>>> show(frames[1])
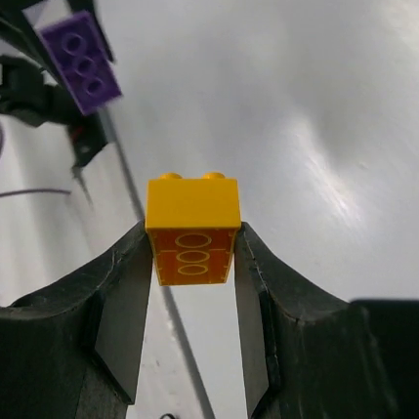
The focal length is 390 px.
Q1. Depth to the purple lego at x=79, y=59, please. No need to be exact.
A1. I'd estimate 239 millimetres.

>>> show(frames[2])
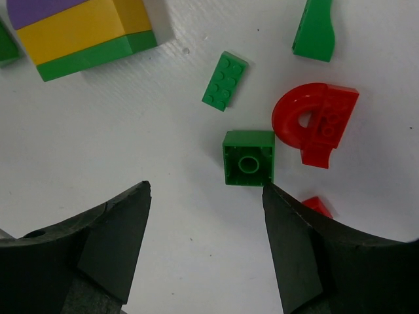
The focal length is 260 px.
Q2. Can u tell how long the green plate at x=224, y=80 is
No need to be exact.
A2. It's about 33 millimetres long.

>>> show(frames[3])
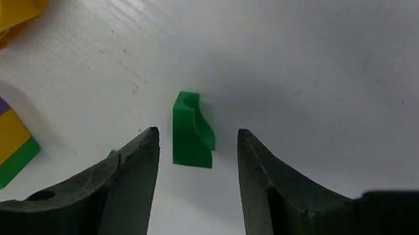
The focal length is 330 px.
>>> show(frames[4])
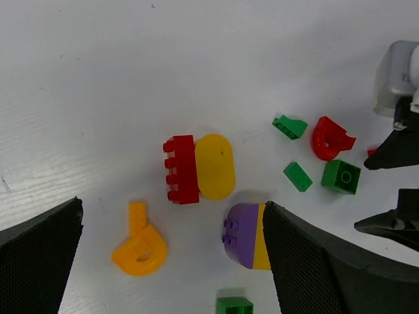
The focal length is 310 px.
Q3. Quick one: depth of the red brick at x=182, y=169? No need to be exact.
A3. That's 290 millimetres.

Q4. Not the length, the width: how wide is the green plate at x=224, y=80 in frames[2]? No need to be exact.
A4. That'd be about 16 millimetres.

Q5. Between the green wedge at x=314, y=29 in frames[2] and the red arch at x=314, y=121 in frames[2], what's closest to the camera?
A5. Closer: the green wedge

